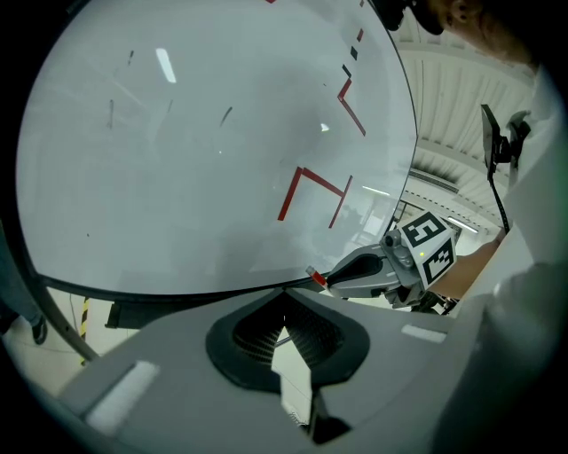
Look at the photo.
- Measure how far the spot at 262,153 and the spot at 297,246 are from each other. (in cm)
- 17.2 cm
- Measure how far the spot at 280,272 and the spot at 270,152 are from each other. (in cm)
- 20.8 cm
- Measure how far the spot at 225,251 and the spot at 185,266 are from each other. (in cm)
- 5.5 cm
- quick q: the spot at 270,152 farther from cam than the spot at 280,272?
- no
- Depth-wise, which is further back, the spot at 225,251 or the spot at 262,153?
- the spot at 225,251
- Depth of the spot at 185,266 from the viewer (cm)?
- 14.1 cm
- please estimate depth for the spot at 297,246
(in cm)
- 25.0 cm
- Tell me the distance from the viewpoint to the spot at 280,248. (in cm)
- 22.4 cm
